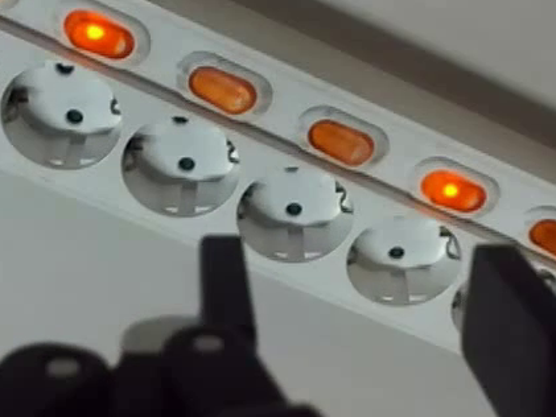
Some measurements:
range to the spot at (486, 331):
0.165 m
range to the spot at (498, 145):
0.330 m
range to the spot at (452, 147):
0.317 m
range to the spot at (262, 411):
0.105 m
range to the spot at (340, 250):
0.338 m
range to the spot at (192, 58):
0.297 m
